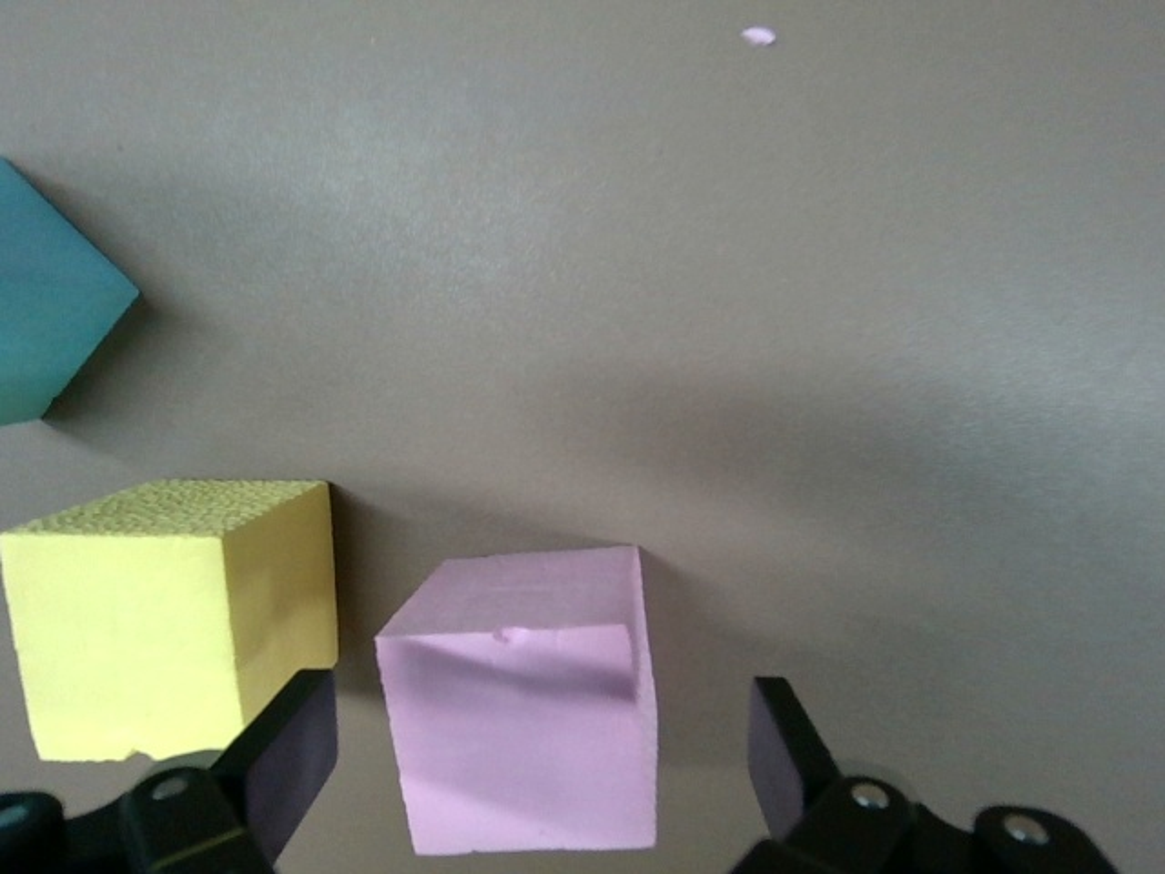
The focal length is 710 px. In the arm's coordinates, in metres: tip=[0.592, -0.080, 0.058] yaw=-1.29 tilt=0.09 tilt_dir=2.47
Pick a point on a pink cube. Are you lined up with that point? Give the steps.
Pink cube: pixel (517, 720)
Going straight down, the gripper lands at: (546, 701)
Offset right in the image ≈ -0.007 m
Offset up in the image ≈ -0.005 m
Image right, in the arm's axes = (cos(yaw), sin(yaw)) = (cos(-1.29), sin(-1.29)) = (0.277, -0.961)
Image up, in the arm's axes = (-sin(yaw), cos(yaw)) = (0.961, 0.277)
Move = offset right · image right + offset up · image up = -0.007 · (0.277, -0.961) + (-0.005) · (0.961, 0.277) = (-0.007, 0.005) m
Goal = tip + move = (0.592, -0.080) + (-0.007, 0.005) = (0.585, -0.075) m
Distance to move = √((-0.007)² + 0.005²) = 0.009 m
Lined up (within 0.02 m)? 0.009 < 0.02, so yes
